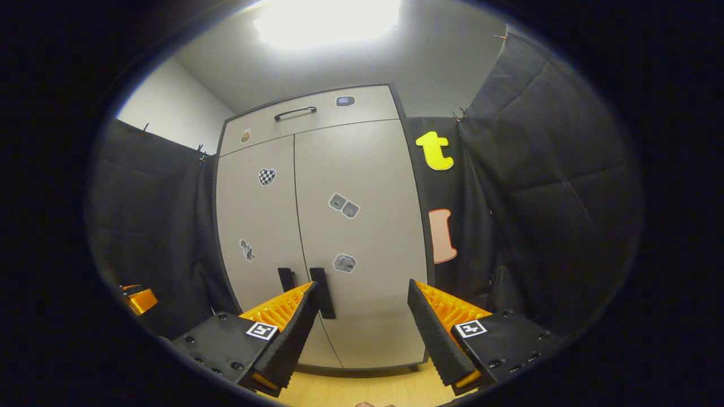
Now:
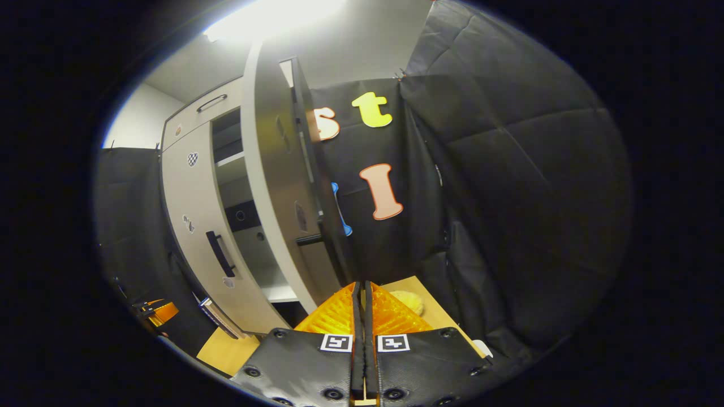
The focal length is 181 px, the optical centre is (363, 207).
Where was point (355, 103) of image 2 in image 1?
[419, 142]
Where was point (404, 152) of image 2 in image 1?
[462, 198]
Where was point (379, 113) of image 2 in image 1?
[442, 155]
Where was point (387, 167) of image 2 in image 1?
[447, 213]
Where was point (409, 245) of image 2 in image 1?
[455, 288]
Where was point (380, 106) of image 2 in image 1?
[442, 148]
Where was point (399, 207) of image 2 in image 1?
[454, 252]
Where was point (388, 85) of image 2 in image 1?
[448, 124]
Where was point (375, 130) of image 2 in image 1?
[438, 173]
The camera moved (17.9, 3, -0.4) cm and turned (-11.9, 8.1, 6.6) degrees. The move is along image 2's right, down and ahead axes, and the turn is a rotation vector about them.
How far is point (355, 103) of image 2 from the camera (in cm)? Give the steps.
Same point in image 1: (419, 142)
Lens distortion: too large to triangulate
Depth: about 87.4 cm
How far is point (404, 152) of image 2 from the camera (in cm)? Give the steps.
Same point in image 1: (462, 198)
Lens distortion: too large to triangulate
Depth: about 95.4 cm
